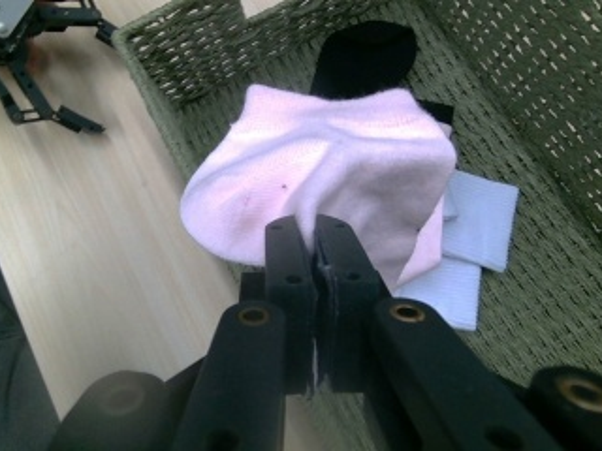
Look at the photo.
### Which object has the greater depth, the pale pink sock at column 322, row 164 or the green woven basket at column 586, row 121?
The green woven basket lies farther out.

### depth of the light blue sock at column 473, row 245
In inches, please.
Estimated at 12.4 in.

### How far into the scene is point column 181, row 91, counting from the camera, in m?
Its depth is about 0.332 m.

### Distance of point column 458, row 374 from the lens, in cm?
It's roughly 5.8 cm from the lens.

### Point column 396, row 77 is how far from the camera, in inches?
It's 13.2 in away.

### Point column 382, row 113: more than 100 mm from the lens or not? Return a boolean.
True

